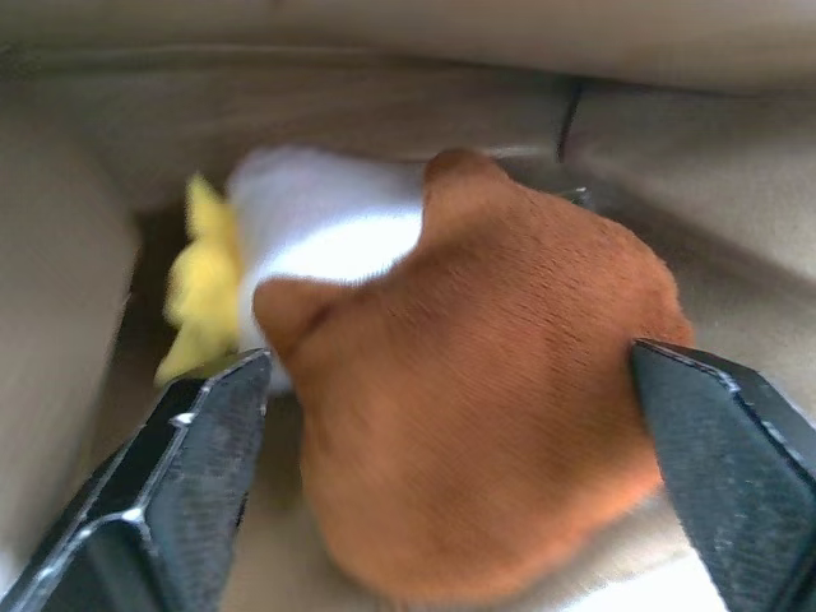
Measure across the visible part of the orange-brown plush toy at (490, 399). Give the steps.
True span ≈ 6.9 cm
Edge pixels: (393, 268), (588, 532)
Span in the image = √((588 − 393)² + (532 − 268)²) = 328 px
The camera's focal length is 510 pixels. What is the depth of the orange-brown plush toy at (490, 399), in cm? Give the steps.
Distance = focal length × true span / span in the image = 510 × 6.9 / 328 = 10.7 cm
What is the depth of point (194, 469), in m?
0.07
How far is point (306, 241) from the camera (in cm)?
14.1
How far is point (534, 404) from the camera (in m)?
0.10
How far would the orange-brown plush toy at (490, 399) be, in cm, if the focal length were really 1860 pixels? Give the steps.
Distance = focal length × true span / span in the image = 1860 × 6.9 / 328 = 39.1 cm
